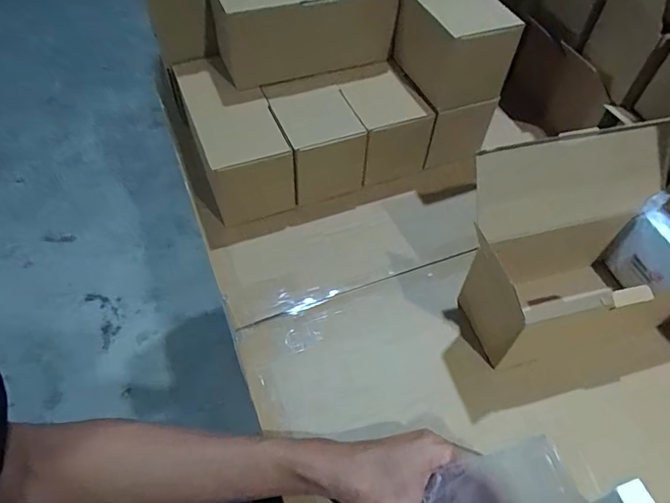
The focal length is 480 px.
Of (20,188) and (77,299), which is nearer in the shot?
(77,299)

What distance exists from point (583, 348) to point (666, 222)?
15.3 cm

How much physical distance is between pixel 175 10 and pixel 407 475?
0.58 meters

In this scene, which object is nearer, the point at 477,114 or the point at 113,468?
the point at 113,468

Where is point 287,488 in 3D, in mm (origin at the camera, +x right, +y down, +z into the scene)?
(-38, 191, 386)

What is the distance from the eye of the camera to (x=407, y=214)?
1.978 feet

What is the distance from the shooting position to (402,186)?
653 mm

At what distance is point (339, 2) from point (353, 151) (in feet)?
0.56

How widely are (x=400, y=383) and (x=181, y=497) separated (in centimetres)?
22.2

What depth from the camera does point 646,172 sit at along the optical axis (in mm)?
471

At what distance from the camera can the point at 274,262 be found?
553 mm

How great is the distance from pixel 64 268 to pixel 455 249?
4.095 ft

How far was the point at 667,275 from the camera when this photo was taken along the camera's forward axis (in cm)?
48.5

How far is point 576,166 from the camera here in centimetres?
46.1

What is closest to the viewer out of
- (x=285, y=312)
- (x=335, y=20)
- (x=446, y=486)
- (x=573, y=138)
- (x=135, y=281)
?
(x=446, y=486)

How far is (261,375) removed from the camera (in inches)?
19.04

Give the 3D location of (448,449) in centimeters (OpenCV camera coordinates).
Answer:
(8.7, 15.2, 36.9)

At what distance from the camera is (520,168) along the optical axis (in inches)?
17.71

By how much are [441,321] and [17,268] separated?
54.70 inches

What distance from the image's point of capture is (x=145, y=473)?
378 mm

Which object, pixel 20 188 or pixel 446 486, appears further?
pixel 20 188

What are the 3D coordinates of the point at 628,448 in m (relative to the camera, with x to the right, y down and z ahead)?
(0.276, 0.186, 0.451)

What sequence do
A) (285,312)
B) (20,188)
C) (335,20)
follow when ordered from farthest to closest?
(20,188)
(335,20)
(285,312)
